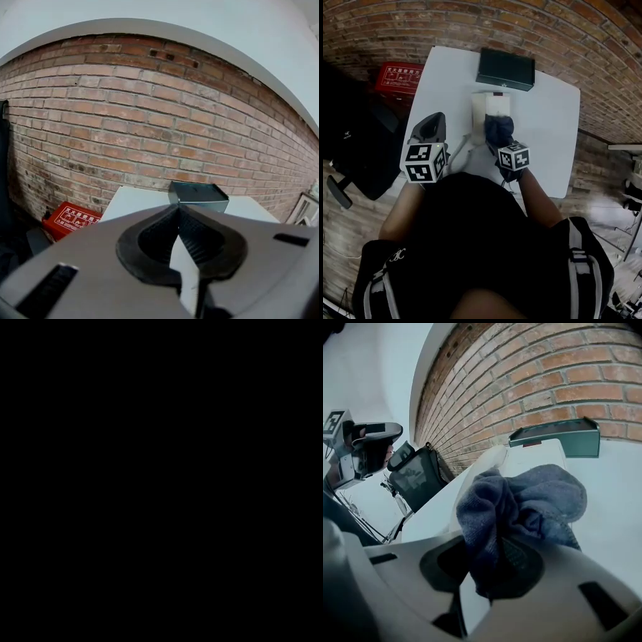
Input: Farther one, the black box at (199, 193) or the point at (192, 183)? Tell me briefly.
Output: The point at (192, 183), by depth.
Input: Which is farther out, the brick wall at (164, 111) or the point at (243, 166)? Tell me briefly.
Output: The point at (243, 166) is more distant.
Input: distance camera the point at (178, 95)
Tell me briefly.
Output: It's roughly 40.9 cm from the lens.
Input: Along the viewing direction, how far away is the point at (156, 56)? Tell me briefly.
Output: 35.7 cm, roughly.
Input: In this picture, how far from the camera is the point at (248, 207)? Tell me briefly.
Output: That's 46.2 cm.
Input: The point at (192, 183) is how far from the black box at (199, 193)? Tell me briefly.
Output: Estimated: 8.2 cm.
Input: How far off is the point at (156, 102) from whoever took this picture? Tell me briefly.
Output: The camera is 41.9 cm from the point at (156, 102).
Input: distance from camera to the point at (186, 120)? Tell me briefly.
Output: Estimated at 44.1 cm.
